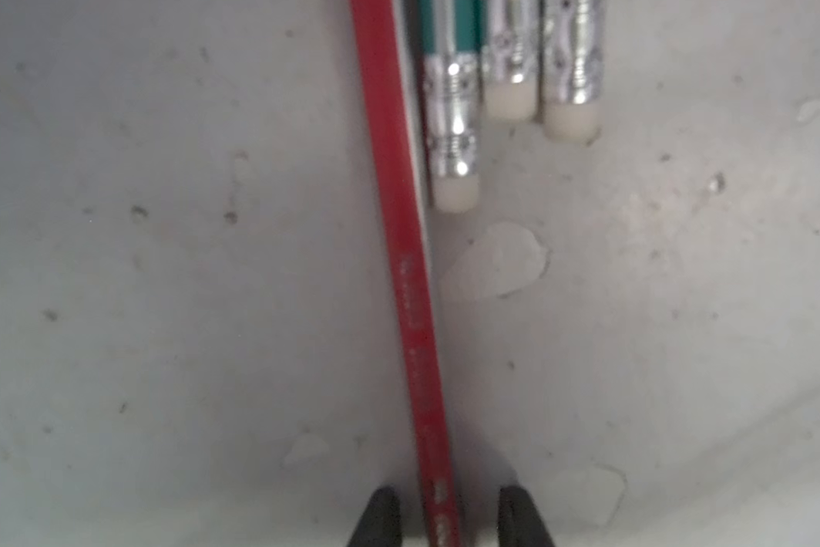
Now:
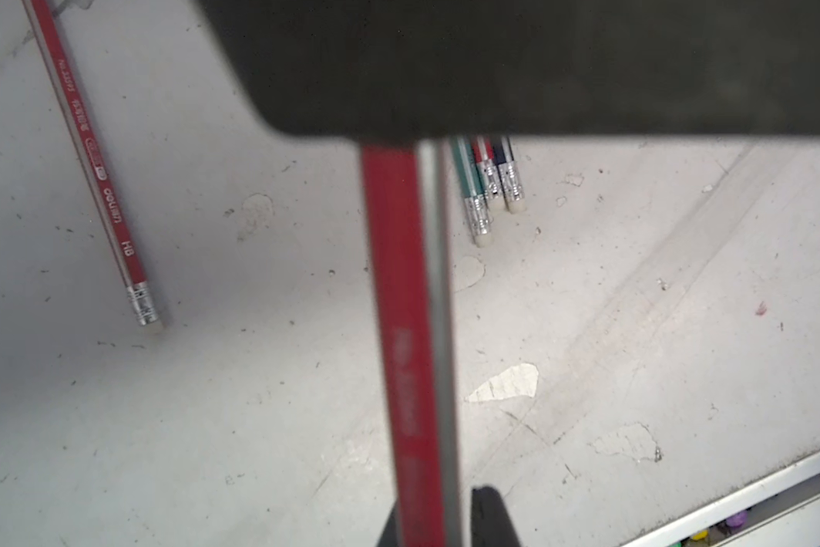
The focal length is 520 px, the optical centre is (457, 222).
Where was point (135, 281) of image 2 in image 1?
out of view
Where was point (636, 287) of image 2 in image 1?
out of view
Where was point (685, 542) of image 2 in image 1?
out of view
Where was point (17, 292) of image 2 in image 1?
out of view
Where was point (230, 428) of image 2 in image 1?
out of view
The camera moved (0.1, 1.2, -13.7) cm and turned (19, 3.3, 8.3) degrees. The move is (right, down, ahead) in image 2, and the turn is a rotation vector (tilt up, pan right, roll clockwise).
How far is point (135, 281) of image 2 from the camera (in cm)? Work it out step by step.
In image 1: out of view, so can't triangulate
Depth by eye ≈ 19.7 cm
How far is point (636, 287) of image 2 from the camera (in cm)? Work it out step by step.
In image 1: out of view, so can't triangulate
Depth by eye ≈ 21.8 cm
